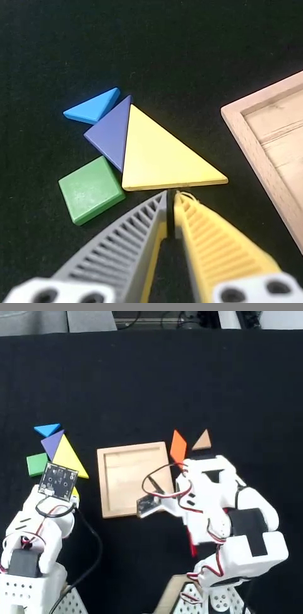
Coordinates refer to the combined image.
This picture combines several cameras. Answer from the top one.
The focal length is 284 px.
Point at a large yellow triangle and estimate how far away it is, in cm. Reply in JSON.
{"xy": [160, 161], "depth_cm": 18.1}
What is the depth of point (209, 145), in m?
0.187
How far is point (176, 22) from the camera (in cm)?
25.0
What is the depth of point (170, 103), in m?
0.210
